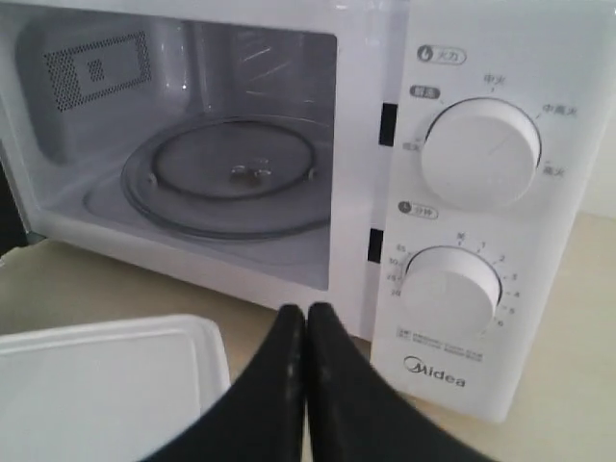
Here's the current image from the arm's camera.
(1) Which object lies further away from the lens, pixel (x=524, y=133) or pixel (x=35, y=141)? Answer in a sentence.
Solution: Pixel (x=35, y=141), it's more distant.
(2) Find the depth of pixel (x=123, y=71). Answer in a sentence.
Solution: Pixel (x=123, y=71) sits about 0.512 m away.
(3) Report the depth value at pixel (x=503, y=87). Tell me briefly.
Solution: Close to 0.188 m.
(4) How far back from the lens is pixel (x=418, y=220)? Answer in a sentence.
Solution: The depth is 0.232 m.
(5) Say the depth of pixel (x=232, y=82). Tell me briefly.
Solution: About 0.631 m.
